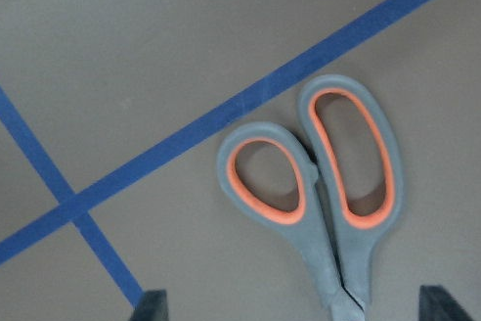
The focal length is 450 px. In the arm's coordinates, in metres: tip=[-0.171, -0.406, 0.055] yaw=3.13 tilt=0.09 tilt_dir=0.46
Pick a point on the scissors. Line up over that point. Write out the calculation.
Scissors: pixel (343, 289)
Where the gripper would land: (293, 244)
Offset right in the picture ≈ 0.024 m
Offset up in the picture ≈ -0.024 m
Picture right, in the arm's axes = (cos(yaw), sin(yaw)) = (cos(3.13), sin(3.13)) = (-1.000, 0.012)
Picture up, in the arm's axes = (-sin(yaw), cos(yaw)) = (-0.012, -1.000)
Move = offset right × picture right + offset up × picture up = 0.024 × (-1.000, 0.012) + (-0.024) × (-0.012, -1.000) = (-0.024, 0.024) m
Goal = tip + move = (-0.171, -0.406) + (-0.024, 0.024) = (-0.195, -0.382) m
Length of the move = √((-0.024)² + 0.024²) = 0.034 m
Lined up already (within 0.02 m)? 0.034 ≥ 0.02, so no
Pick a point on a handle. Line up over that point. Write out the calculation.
Handle: pixel (356, 245)
Where the gripper would land: (293, 244)
Offset right in the picture ≈ 0.030 m
Offset up in the picture ≈ 0.000 m
Picture right, in the arm's axes = (cos(yaw), sin(yaw)) = (cos(3.13), sin(3.13)) = (-1.000, 0.012)
Picture up, in the arm's axes = (-sin(yaw), cos(yaw)) = (-0.012, -1.000)
Move = offset right × picture right + offset up × picture up = 0.030 × (-1.000, 0.012) + 0.000 × (-0.012, -1.000) = (-0.030, 0.000) m
Goal = tip + move = (-0.171, -0.406) + (-0.030, 0.000) = (-0.201, -0.406) m
Length of the move = √((-0.030)² + 0.000²) = 0.030 m
Lined up already (within 0.02 m)? 0.030 ≥ 0.02, so no
